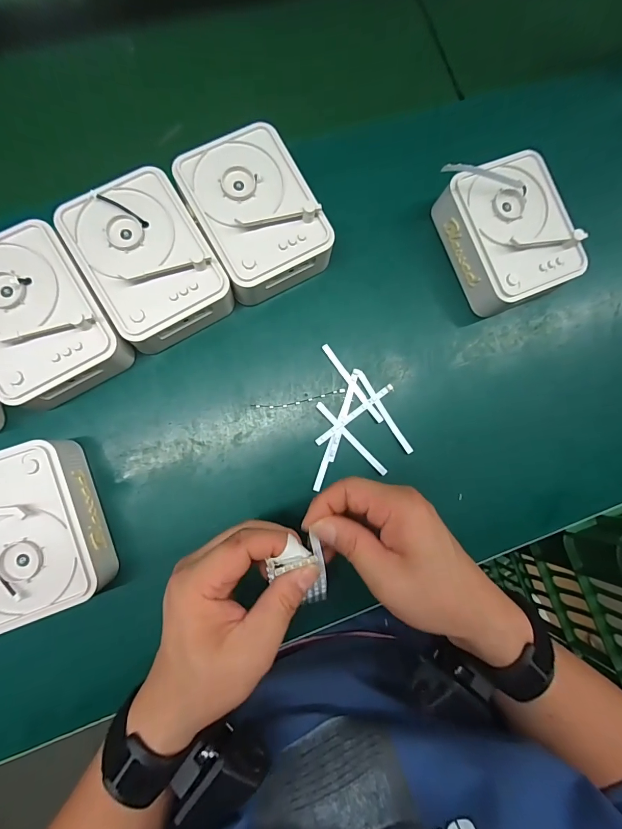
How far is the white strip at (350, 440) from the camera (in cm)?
34.3
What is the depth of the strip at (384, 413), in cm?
35.1
